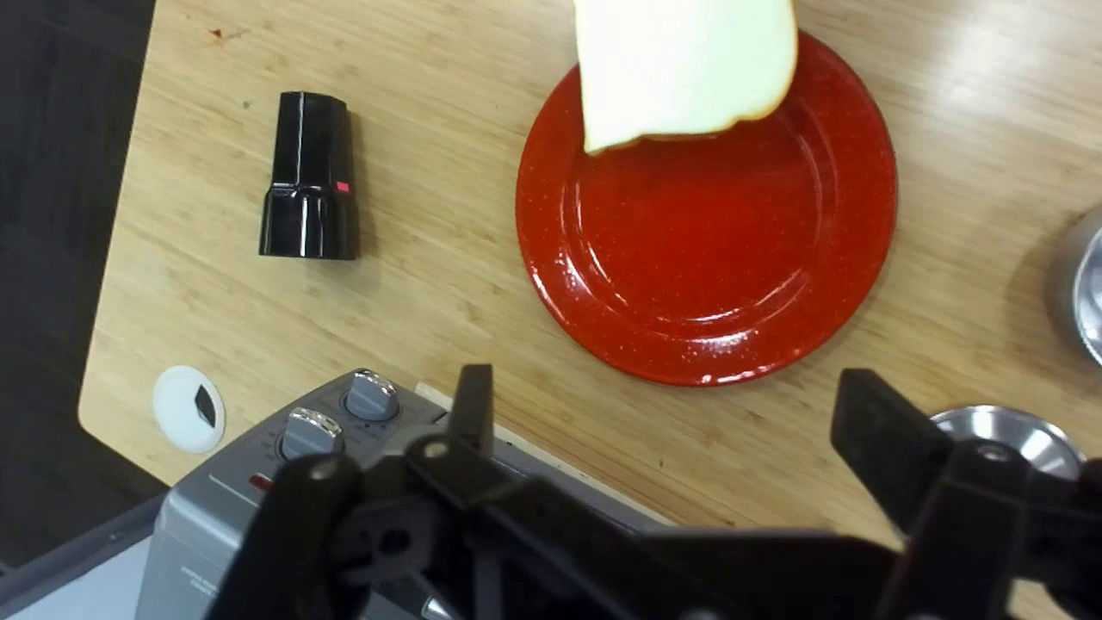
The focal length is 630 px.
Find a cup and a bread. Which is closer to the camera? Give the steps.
Cup: at (308, 176), depth: about 49.7 cm
Bread: at (680, 60), depth: about 38.8 cm
Comparison: 38.8 < 49.7
Closer: bread
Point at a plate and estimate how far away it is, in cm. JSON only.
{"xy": [707, 242], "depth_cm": 45.7}
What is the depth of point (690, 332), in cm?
46.3
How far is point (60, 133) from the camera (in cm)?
180.7
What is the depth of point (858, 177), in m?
0.409
